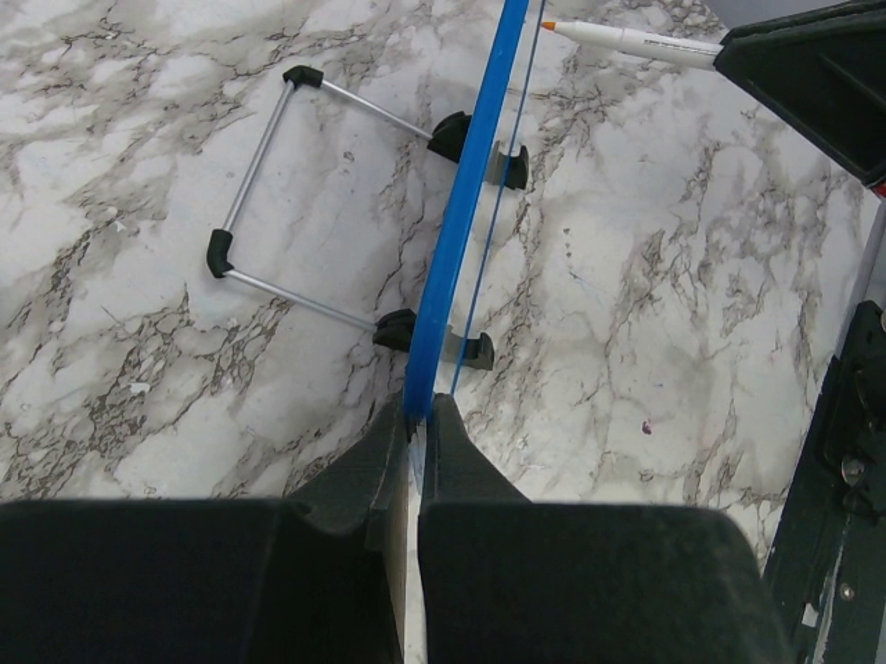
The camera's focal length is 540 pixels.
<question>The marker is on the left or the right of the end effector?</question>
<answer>right</answer>
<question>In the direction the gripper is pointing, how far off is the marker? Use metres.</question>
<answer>0.164</answer>
